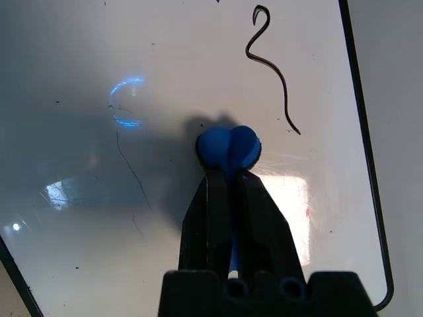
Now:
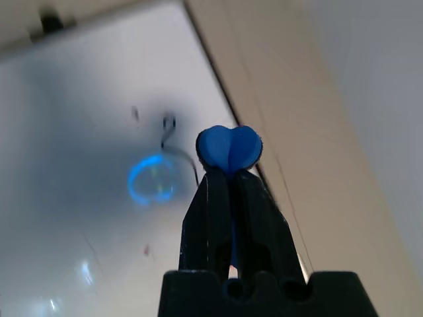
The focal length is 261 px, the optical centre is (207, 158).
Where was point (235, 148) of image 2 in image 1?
moved
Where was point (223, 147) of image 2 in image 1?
moved
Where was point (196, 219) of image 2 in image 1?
on the gripper
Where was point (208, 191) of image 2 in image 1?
on the gripper
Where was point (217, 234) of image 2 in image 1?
on the gripper
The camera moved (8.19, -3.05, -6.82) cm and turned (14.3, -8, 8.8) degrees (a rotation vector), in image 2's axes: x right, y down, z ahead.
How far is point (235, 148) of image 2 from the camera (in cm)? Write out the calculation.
Match in image 1: it moved, so can't triangulate
Depth by eye ≈ 12.0 cm
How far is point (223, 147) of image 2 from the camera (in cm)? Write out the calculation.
Match in image 1: it moved, so can't triangulate
Depth by eye ≈ 12.0 cm
